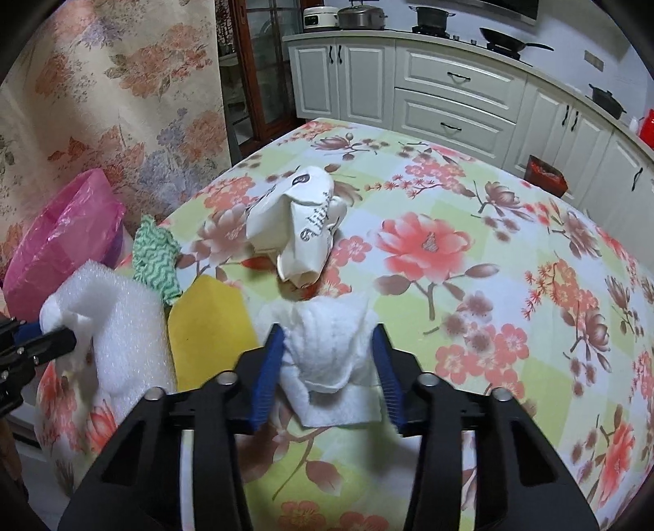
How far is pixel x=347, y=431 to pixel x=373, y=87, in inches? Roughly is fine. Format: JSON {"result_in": 65}
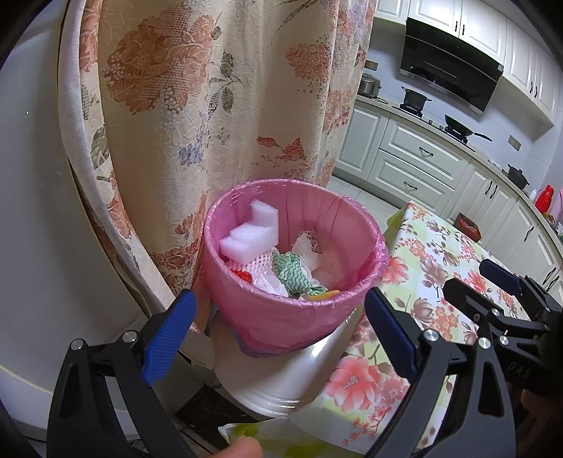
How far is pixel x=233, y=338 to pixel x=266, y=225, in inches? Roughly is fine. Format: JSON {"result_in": 8}
